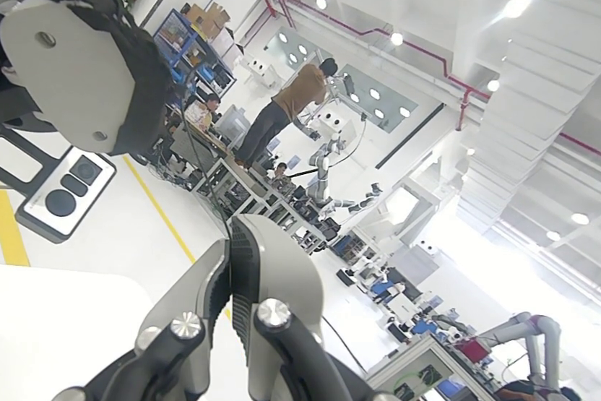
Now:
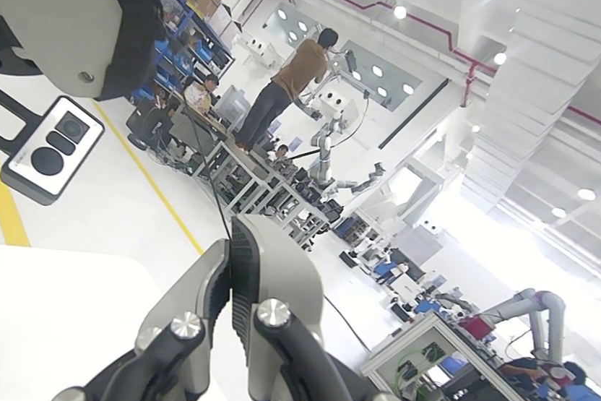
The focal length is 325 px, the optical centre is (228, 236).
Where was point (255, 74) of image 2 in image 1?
[256, 94]
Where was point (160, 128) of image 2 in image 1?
[161, 144]
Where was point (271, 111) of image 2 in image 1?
[271, 130]
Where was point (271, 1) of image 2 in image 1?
[272, 25]
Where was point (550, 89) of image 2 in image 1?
[543, 115]
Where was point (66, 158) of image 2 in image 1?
[79, 199]
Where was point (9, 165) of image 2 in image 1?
[24, 207]
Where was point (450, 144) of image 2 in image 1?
[445, 166]
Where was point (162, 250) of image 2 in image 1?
[159, 265]
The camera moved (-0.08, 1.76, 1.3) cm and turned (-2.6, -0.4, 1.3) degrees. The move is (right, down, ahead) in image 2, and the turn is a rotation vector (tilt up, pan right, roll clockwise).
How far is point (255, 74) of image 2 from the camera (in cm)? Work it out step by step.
Match in image 1: (256, 94)
Lens distortion: small
Without the rotation = (256, 94) rotated by (2.6, 0.4, -1.3) degrees = (255, 75)
Disparity in y = 75 - 74 = 1 px, too small to triangulate
Estimated depth ≈ 606.8 cm
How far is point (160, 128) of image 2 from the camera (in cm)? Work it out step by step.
Match in image 1: (161, 144)
Lens distortion: small
Without the rotation = (161, 144) rotated by (2.6, 0.4, -1.3) degrees = (160, 130)
Disparity in y = 130 - 128 = 2 px, too small to triangulate
Estimated depth ≈ 379.4 cm
